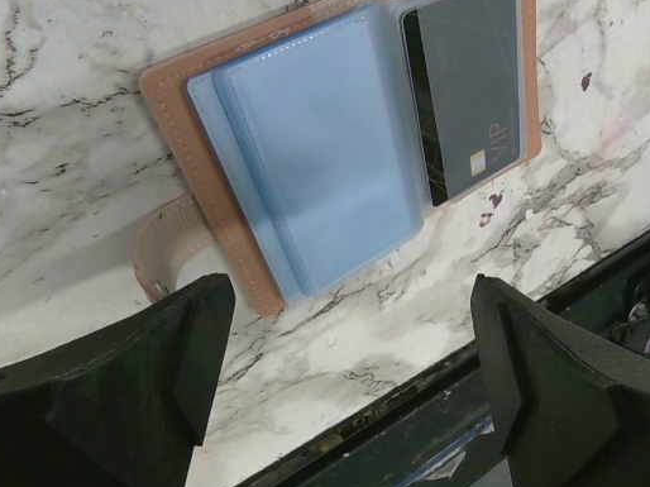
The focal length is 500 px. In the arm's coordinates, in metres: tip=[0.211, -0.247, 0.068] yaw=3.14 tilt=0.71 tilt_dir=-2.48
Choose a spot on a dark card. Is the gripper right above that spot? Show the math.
Dark card: at (463, 36)
Where the gripper would land: (294, 238)
Gap right in the picture: about 0.077 m
Gap up in the picture: about 0.063 m
Picture right, in the arm's axes = (cos(yaw), sin(yaw)) = (cos(3.14), sin(3.14)) = (-1.000, 0.002)
Picture up, in the arm's axes = (-sin(yaw), cos(yaw)) = (-0.002, -1.000)
Move = gap right * picture right + gap up * picture up = 0.077 * (-1.000, 0.002) + 0.063 * (-0.002, -1.000) = (-0.077, -0.063) m
New position = tip + move = (0.211, -0.247) + (-0.077, -0.063) = (0.134, -0.310) m
Distance to move = sqrt((-0.077)^2 + (-0.063)^2) = 0.099 m
Lined up (within 0.02 m)? 0.099 >= 0.02, so no
